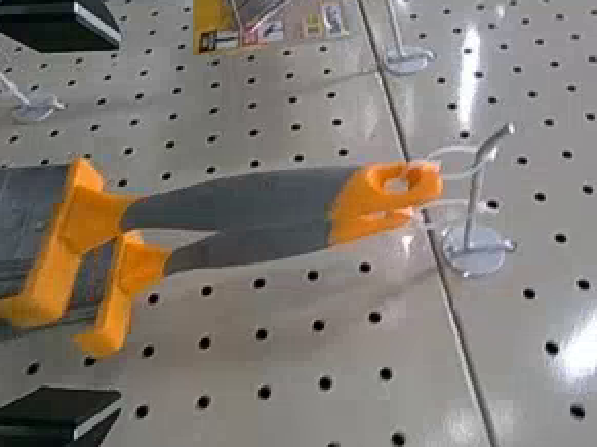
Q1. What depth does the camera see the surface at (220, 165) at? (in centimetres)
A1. 30.1 centimetres.

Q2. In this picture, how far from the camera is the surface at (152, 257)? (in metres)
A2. 0.216 metres.

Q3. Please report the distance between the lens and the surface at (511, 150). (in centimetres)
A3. 27.3 centimetres.

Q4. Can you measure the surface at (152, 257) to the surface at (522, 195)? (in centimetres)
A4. 20.7 centimetres.

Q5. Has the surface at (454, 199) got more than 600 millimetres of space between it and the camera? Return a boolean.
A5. False

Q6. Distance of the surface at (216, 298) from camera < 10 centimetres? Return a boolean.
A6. False

